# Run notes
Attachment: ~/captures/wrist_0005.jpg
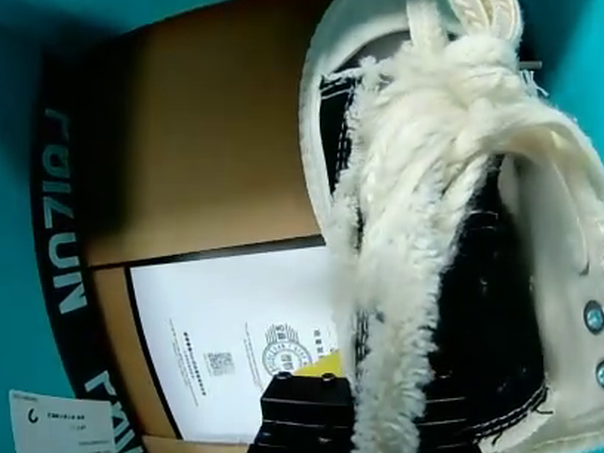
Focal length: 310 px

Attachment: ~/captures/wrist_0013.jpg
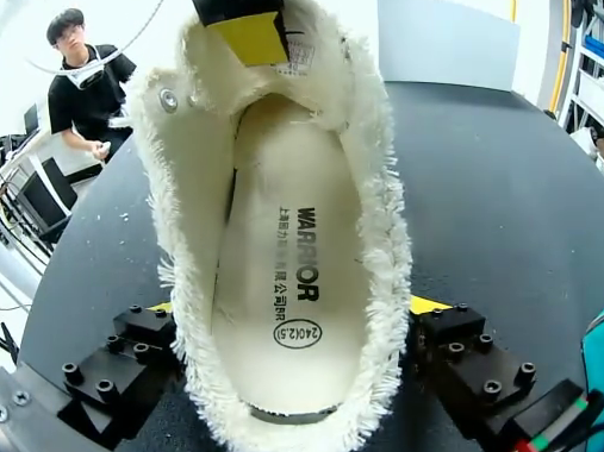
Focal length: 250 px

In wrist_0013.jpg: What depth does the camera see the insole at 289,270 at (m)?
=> 0.102
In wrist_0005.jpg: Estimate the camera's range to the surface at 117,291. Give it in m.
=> 0.159
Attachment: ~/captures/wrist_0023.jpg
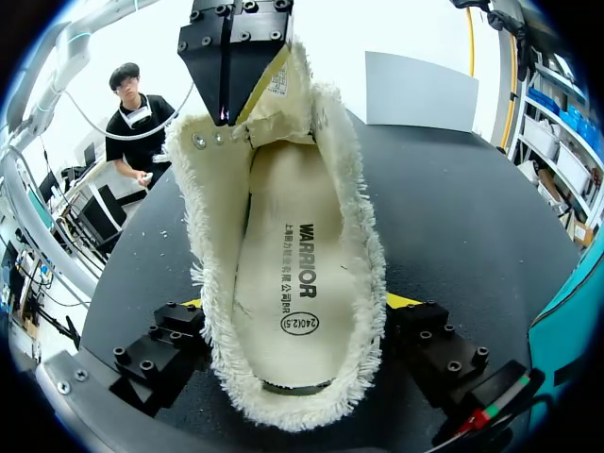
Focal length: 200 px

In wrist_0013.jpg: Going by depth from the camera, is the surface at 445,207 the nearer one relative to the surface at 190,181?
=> no
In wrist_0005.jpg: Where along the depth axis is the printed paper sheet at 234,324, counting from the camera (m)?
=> 0.150
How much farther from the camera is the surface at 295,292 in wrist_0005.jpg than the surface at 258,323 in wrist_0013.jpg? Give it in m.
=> 0.055
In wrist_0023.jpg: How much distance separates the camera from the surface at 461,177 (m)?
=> 0.187
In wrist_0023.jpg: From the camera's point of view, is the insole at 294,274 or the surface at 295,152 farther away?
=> surface at 295,152
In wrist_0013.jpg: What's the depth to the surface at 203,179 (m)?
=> 0.099
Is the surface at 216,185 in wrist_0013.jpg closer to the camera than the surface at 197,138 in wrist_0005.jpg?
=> yes
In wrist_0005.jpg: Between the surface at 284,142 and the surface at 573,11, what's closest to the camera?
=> surface at 573,11
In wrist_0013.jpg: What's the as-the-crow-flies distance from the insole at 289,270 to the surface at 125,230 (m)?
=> 0.145
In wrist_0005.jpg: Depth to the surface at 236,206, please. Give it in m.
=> 0.147
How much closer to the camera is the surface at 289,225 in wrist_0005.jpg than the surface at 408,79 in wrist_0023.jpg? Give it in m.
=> 0.103
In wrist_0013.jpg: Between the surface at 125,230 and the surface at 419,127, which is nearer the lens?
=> surface at 125,230
